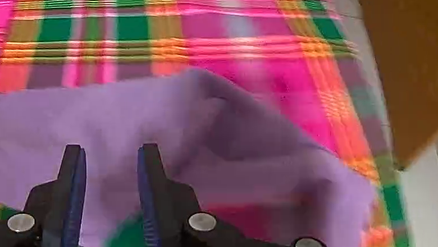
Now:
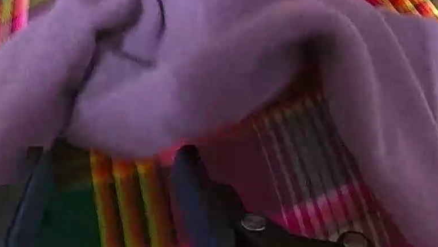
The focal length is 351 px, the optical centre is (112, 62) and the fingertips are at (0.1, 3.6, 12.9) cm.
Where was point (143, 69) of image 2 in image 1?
[221, 158]
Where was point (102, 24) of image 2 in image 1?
[204, 120]
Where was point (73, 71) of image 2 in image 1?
[182, 146]
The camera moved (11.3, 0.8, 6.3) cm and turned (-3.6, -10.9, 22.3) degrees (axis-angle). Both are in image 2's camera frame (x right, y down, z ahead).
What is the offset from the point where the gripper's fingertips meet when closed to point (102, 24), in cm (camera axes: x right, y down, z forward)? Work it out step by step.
Match in image 1: (204, 120)
Lens distortion: small
Without the rotation = (204, 120) rotated by (3.6, 10.9, -22.3) degrees = (290, 46)
Parallax in x = 290 - 102 = 188 px
Pixels from centre = 290 - 112 = 178 px
Depth = (focal length * move right - pixels from centre * move ahead) / parallax = (351 * 11.3 - 178 * 6.3) / 188 = (3966.3 - 1121.4) / 188 = 2844.9 / 188 = 15.1 cm
Right of the camera = (x - centre x) * depth / focal length = (102 - 112) * 15.1 / 351 = -0.4 cm
Down from the camera = (y - centre y) * depth / focal length = (24 - 62) * 15.1 / 351 = -1.6 cm
From the fingertips = (right, down, depth) - fingertips = (-0.4, -1.6, 15.1) - (0.1, 3.6, 12.9) = (-0.5, -5.2, 2.2) cm
Would the fingertips close on that exact spot? no
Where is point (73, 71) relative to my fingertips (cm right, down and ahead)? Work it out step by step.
Match in image 1: (182, 146)
Lens distortion: small
Without the rotation = (182, 146) rotated by (3.6, 10.9, -22.3) degrees = (277, 80)
Parallax in x = 277 - 73 = 204 px
Pixels from centre = 277 - 112 = 165 px
Depth = (focal length * move right - pixels from centre * move ahead) / parallax = (351 * 11.3 - 165 * 6.3) / 204 = (3966.3 - 1039.5) / 204 = 2926.8 / 204 = 14.3 cm
Right of the camera = (x - centre x) * depth / focal length = (73 - 112) * 14.3 / 351 = -1.6 cm
Down from the camera = (y - centre y) * depth / focal length = (71 - 62) * 14.3 / 351 = 0.4 cm
From the fingertips = (right, down, depth) - fingertips = (-1.6, 0.4, 14.3) - (0.1, 3.6, 12.9) = (-1.7, -3.2, 1.4) cm
Would the fingertips close on that exact spot? no
